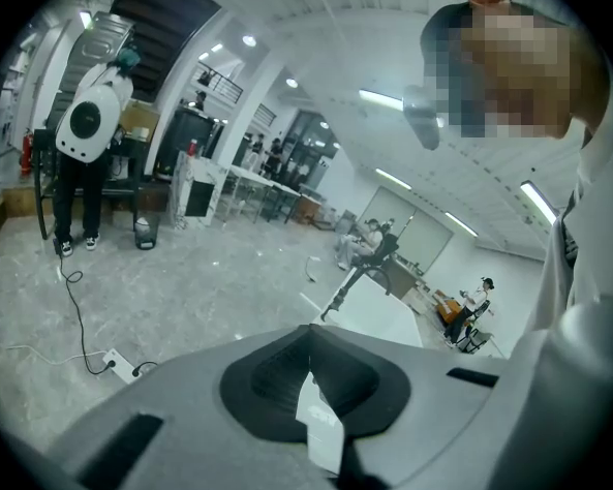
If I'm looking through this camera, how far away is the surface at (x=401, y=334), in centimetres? Depth: 111.0 centimetres.
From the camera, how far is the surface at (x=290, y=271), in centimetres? Maybe 202.2 centimetres.
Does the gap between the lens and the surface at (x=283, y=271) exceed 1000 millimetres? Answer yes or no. yes
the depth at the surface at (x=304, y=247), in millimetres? Roughly 2969 millimetres from the viewpoint.
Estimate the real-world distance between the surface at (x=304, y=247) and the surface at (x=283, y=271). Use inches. Estimated: 43.4 inches.
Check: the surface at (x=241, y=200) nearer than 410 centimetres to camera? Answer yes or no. yes
